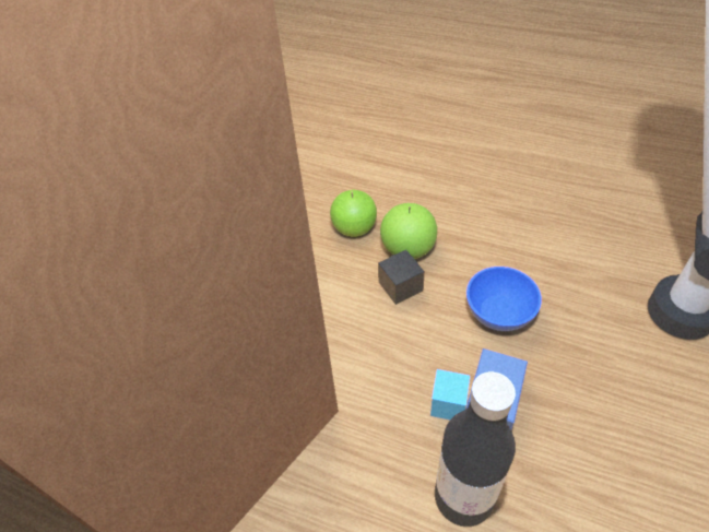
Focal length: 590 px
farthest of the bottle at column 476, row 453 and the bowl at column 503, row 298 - The bowl.
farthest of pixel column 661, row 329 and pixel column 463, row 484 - Pixel column 661, row 329.
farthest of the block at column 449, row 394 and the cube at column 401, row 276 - The cube.
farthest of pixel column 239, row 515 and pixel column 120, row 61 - Pixel column 239, row 515.
